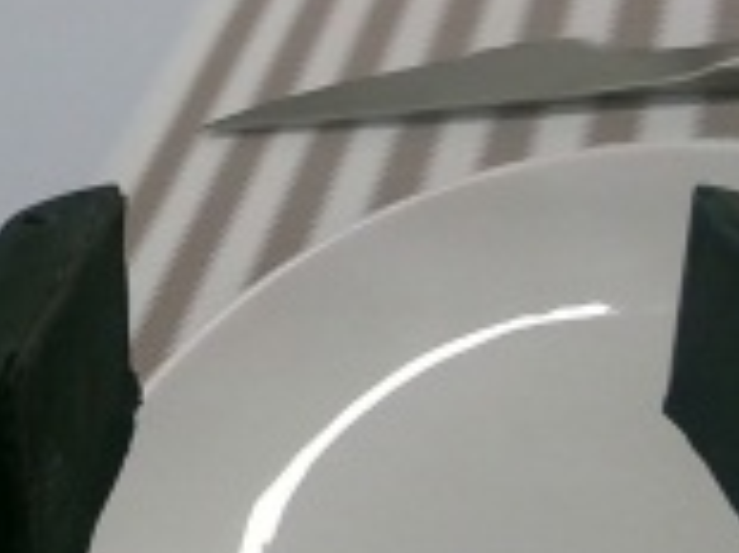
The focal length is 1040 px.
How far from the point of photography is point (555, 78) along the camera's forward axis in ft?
0.787

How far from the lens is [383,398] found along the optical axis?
19.9 cm

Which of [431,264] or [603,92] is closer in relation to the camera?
[431,264]

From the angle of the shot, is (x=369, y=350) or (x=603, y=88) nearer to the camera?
(x=369, y=350)

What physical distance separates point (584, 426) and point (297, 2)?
6.50 inches

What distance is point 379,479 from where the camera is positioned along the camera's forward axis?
0.189 metres

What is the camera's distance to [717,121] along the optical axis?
21.8cm

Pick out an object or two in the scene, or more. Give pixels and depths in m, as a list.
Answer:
- plate (545,512): 0.176 m

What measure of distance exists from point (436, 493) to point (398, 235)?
0.164ft

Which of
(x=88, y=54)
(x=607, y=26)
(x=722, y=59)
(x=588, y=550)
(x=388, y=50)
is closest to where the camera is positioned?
(x=588, y=550)

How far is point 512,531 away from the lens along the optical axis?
0.176m

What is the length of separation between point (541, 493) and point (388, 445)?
29 millimetres

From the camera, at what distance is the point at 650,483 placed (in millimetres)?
174

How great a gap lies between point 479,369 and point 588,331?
21 mm

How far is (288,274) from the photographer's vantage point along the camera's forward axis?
7.99 inches

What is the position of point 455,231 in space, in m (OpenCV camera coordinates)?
(0.016, -0.009, 0.203)

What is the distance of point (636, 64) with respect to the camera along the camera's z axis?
23.4 centimetres

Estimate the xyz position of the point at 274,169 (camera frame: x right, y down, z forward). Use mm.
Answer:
(-24, -27, 254)
